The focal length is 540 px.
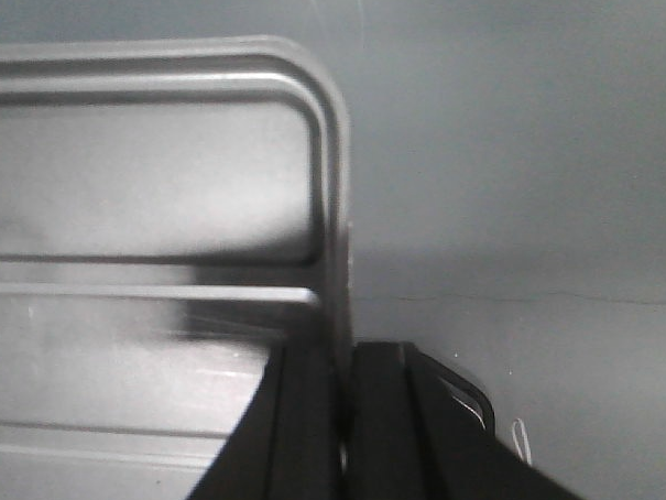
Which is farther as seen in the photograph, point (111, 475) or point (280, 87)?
point (111, 475)

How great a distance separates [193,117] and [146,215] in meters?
0.023

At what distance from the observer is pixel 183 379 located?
124 mm

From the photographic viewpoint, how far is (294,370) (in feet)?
0.318

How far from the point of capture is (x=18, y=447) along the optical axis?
14.7cm

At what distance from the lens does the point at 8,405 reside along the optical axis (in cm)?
13.4

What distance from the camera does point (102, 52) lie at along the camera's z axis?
0.390ft

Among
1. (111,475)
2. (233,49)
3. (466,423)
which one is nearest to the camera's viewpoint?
(466,423)

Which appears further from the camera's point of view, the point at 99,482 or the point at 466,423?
the point at 99,482

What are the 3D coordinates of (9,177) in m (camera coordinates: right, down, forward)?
(-0.071, -0.016, 0.121)

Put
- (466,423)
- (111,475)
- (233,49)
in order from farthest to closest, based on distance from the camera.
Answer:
1. (111,475)
2. (233,49)
3. (466,423)

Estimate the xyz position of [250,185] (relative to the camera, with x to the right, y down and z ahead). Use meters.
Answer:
(-0.017, -0.014, 0.115)

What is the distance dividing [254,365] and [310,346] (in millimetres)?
17

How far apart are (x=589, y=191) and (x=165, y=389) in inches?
39.17

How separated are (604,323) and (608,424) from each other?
173 millimetres

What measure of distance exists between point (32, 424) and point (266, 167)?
86 mm

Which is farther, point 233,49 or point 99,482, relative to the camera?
point 99,482

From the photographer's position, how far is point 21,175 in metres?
0.120

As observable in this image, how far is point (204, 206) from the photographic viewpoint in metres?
0.116

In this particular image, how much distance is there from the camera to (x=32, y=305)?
0.410ft

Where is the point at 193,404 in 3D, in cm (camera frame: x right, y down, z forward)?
(-3.2, 3.5, 12.7)

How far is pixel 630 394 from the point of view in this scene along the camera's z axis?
94.9cm
